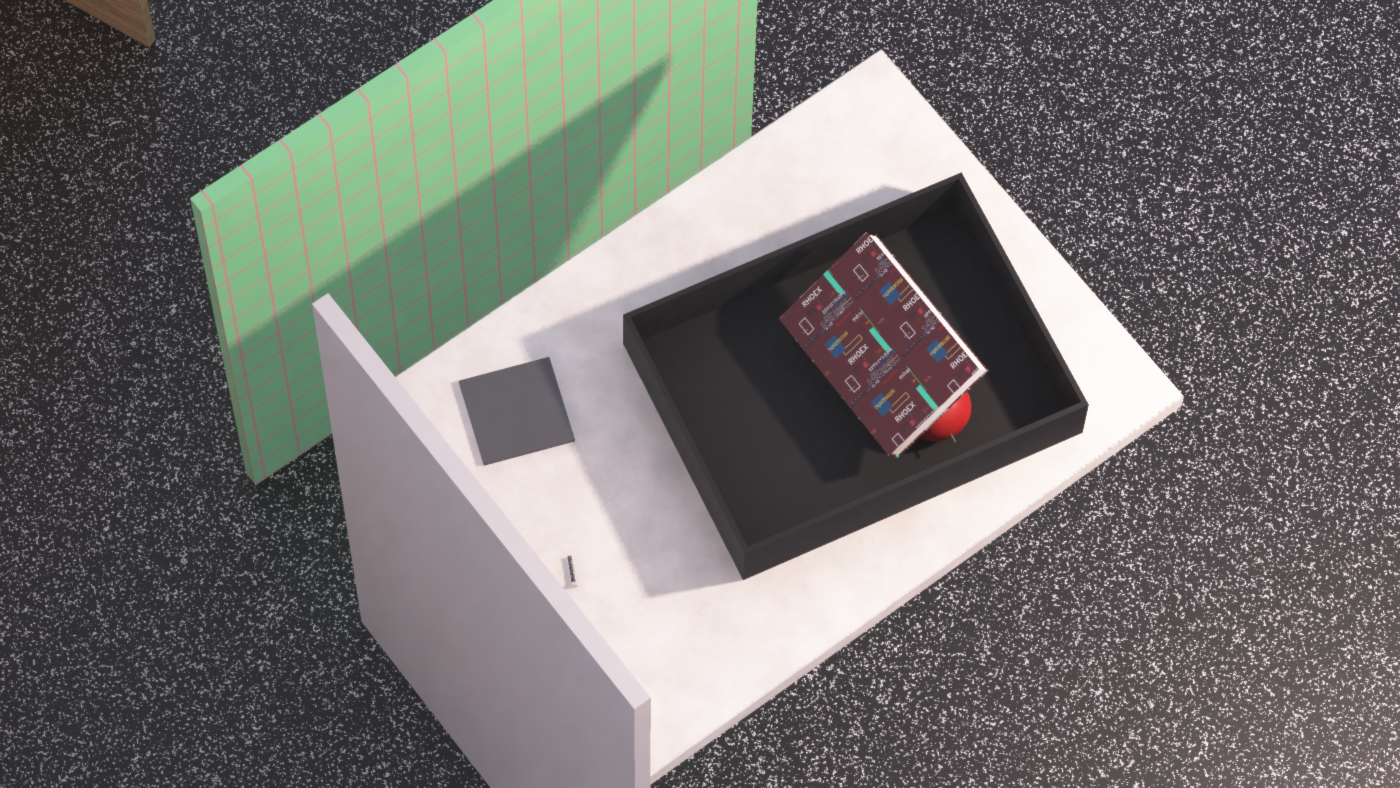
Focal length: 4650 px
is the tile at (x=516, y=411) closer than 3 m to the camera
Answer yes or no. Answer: no
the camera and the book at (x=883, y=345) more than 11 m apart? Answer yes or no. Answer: no
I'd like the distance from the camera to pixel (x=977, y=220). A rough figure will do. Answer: 5.0 m
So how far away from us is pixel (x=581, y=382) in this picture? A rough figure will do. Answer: 5.0 m
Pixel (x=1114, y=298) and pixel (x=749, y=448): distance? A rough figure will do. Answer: 0.9 m
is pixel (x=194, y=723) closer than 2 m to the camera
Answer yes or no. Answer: no
